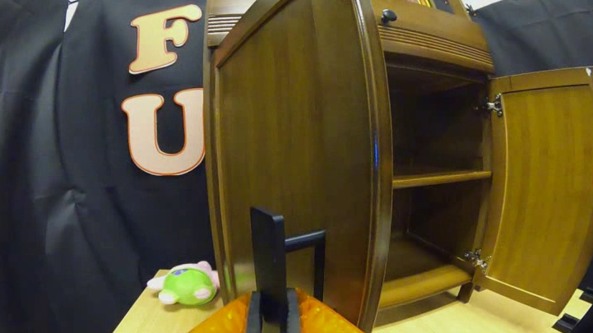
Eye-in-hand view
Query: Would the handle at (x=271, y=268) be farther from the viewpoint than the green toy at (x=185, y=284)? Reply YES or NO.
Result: NO.
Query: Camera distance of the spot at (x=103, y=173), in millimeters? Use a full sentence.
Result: Looking through the camera, the spot at (x=103, y=173) is about 763 mm away.
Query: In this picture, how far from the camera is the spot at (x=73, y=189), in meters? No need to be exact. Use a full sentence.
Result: The z-distance from the camera to the spot at (x=73, y=189) is 0.66 m.
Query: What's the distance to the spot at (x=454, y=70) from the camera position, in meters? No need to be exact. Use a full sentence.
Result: The camera sees the spot at (x=454, y=70) at a depth of 0.40 m.
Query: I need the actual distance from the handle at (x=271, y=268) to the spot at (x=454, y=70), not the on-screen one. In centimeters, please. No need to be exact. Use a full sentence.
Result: The vector from the handle at (x=271, y=268) to the spot at (x=454, y=70) has a length of 50 cm.
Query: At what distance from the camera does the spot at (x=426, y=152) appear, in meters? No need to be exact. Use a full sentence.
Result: In this image, the depth of the spot at (x=426, y=152) is roughly 0.68 m.
